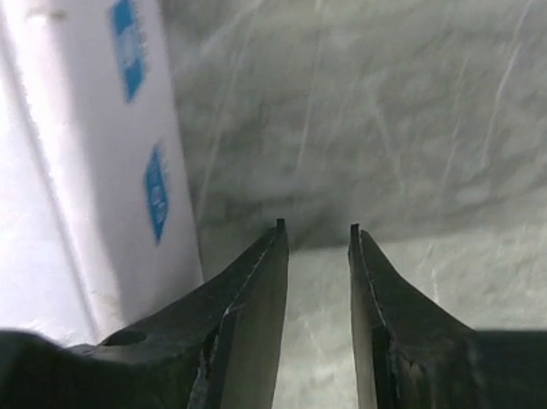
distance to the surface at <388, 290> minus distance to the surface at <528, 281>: -70 mm
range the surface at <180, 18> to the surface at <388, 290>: 75 mm
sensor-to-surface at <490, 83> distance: 128 mm
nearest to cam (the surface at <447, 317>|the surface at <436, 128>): the surface at <447, 317>
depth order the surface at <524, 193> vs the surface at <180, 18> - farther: the surface at <524, 193>
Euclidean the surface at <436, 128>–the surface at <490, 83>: 18 mm
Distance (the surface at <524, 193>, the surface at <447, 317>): 81 mm
